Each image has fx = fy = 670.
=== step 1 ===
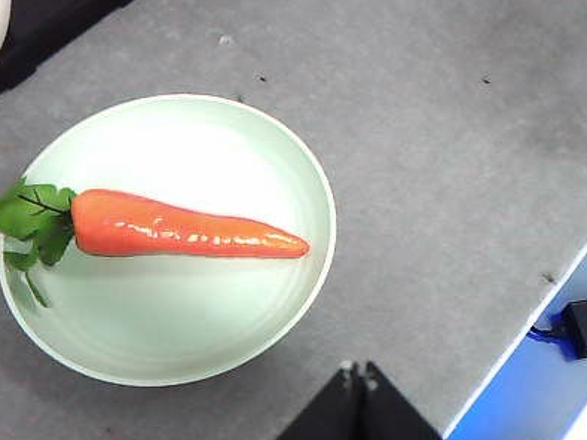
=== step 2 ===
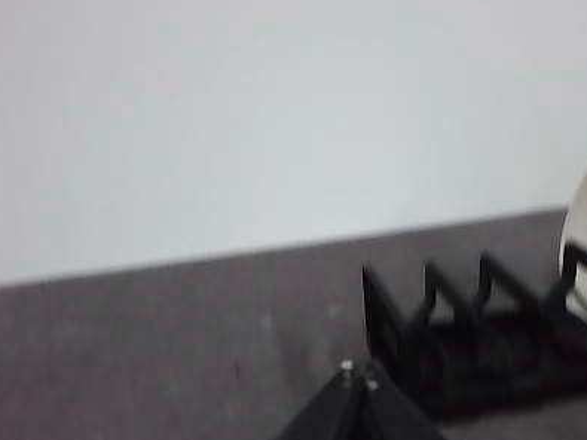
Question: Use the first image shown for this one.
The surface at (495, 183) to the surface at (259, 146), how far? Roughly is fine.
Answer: approximately 0.17 m

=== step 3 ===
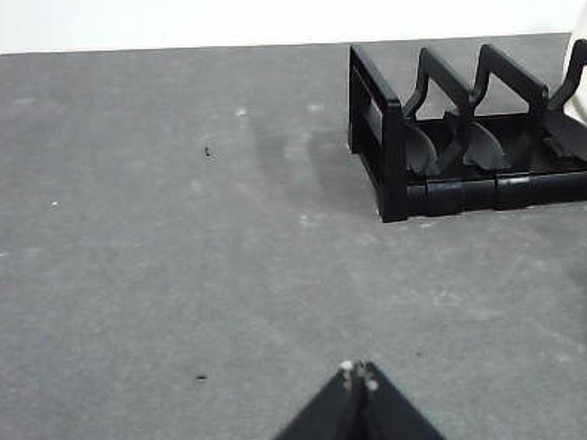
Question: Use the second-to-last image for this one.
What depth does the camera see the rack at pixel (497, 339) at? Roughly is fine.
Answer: approximately 0.49 m

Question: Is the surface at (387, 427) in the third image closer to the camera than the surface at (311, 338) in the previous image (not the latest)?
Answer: yes

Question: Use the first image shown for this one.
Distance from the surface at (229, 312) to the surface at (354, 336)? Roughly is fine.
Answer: approximately 0.08 m

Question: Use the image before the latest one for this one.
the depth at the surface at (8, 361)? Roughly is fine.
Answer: approximately 0.62 m

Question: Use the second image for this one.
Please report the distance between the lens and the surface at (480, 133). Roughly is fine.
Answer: approximately 0.81 m

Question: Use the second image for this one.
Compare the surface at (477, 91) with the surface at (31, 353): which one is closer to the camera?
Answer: the surface at (31, 353)

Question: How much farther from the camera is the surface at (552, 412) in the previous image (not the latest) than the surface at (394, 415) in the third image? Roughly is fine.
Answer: 0.34 m

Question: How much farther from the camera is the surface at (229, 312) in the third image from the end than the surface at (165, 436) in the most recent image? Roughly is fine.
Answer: 0.14 m

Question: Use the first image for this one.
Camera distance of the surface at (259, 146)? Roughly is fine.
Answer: approximately 0.46 m

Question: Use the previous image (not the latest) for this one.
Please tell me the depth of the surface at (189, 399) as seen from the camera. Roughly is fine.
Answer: approximately 0.52 m

